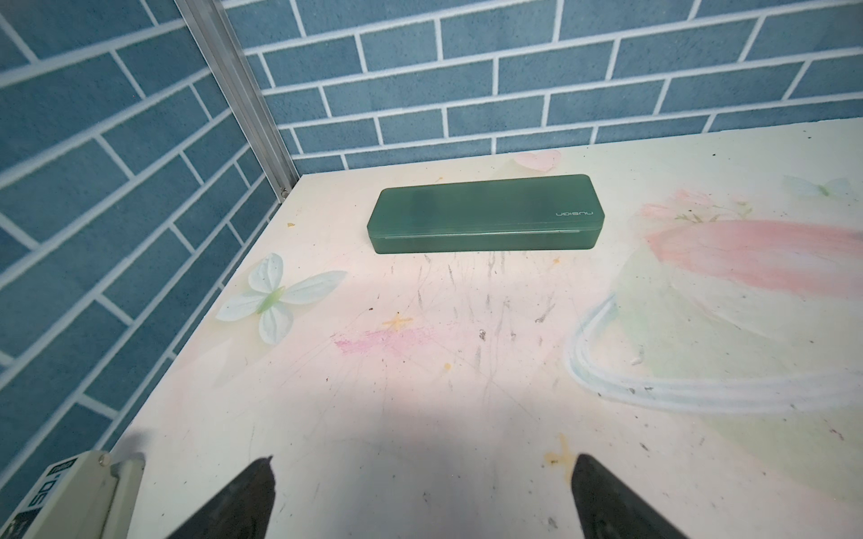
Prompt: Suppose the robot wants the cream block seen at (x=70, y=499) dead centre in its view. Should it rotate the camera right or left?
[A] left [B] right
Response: [A] left

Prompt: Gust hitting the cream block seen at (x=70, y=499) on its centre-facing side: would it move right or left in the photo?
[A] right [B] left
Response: [B] left

